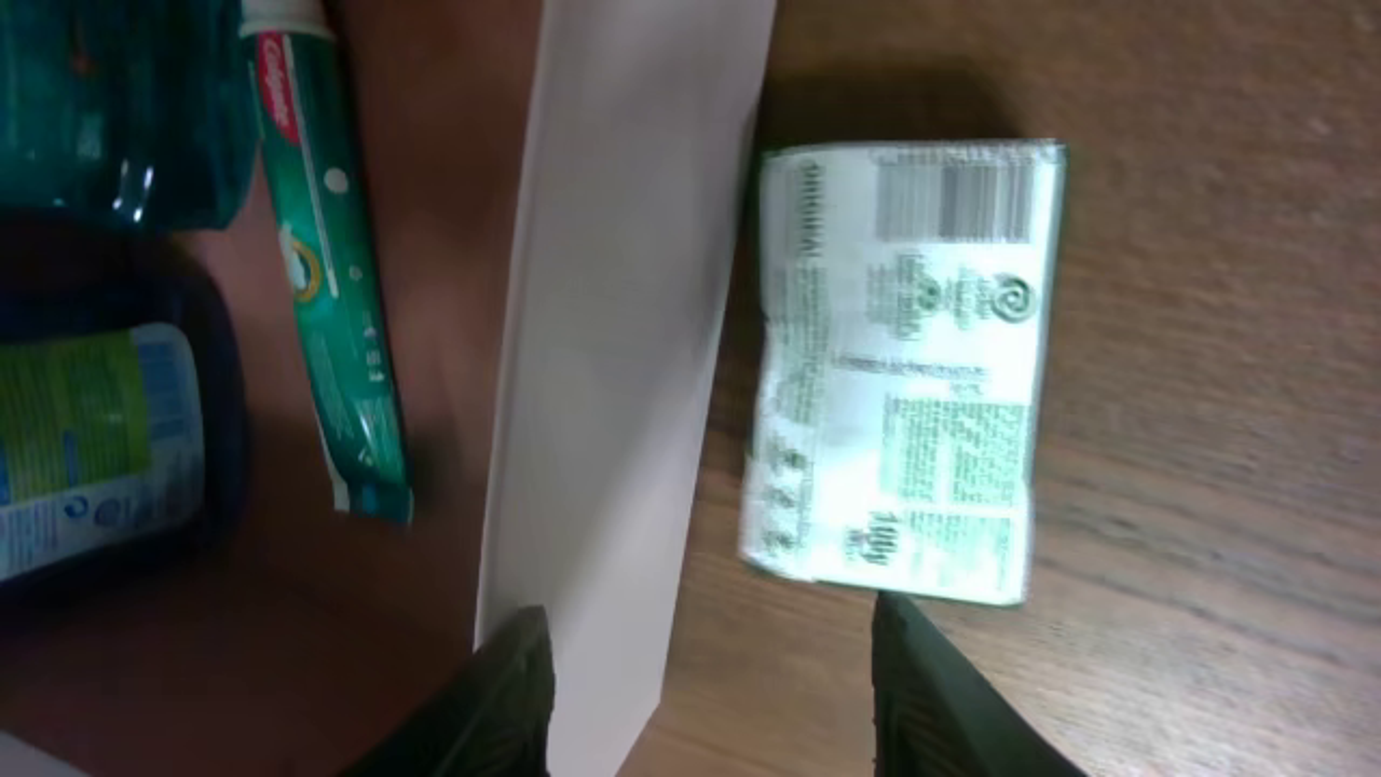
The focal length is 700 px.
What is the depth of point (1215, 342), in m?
0.140
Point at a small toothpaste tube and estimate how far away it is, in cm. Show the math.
Pixel: (285, 33)
Opposite edges: (287, 269), (372, 254)
Span in pixels = √((372 − 287)² + (269 − 254)²) = 86 px
True span ≈ 2.0 cm
Depth = focal length × true span / span in pixels = 700 × 2.0 / 86 = 16.3 cm
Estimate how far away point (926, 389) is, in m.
0.128
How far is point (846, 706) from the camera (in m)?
0.176
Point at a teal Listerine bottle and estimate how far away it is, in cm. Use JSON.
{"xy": [126, 106], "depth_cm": 16.0}
